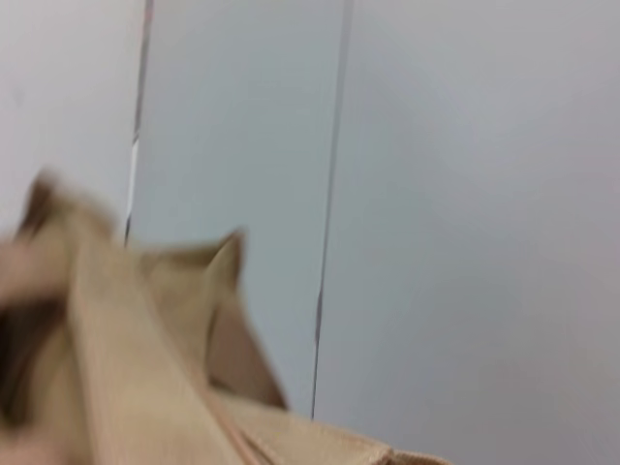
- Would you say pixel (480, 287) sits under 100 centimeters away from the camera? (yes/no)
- Yes.
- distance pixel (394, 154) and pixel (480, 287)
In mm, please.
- 153 millimeters.
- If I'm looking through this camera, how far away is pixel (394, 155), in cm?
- 56.3 centimeters.
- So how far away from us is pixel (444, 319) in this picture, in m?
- 0.514 meters.
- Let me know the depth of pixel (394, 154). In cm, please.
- 56.3 centimeters.
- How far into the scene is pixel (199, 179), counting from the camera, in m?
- 0.778 meters.
